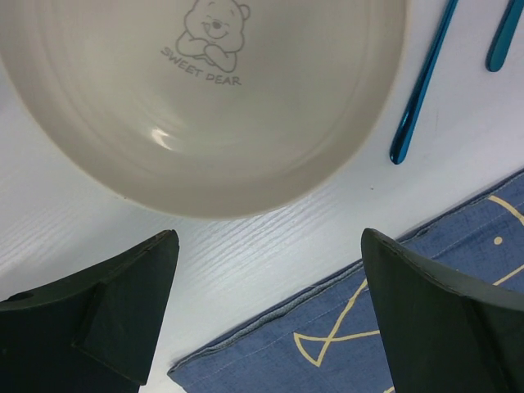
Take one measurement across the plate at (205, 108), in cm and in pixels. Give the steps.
Physical size ≈ 18.7 cm
Edges: (27, 109), (381, 109)
Size in the image = 381 − 27 = 354 px
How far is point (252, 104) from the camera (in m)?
0.191
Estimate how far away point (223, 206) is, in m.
0.196
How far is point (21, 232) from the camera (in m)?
0.208
